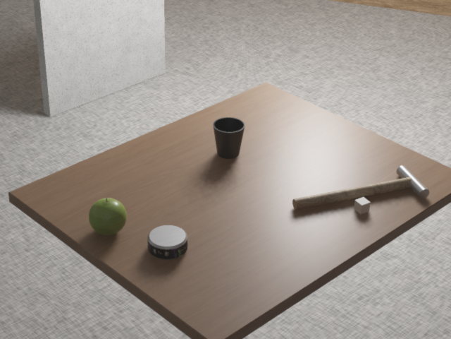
Measured from the camera, the closer of pixel (436, 215) and the hammer @ (366, 191) is the hammer @ (366, 191).
Of the can @ (167, 242) and the cup @ (228, 136), the one nearer the lens is the can.
The estimated distance from the cup @ (228, 136) to pixel (239, 88) is 6.2 feet.
Between pixel (38, 27) and pixel (409, 184), the one more in the foreground is pixel (409, 184).
In this image, the depth of the cube @ (361, 205) is roughly 6.8 feet.
Along the camera's viewing axis, pixel (239, 88) is 13.4 feet out.
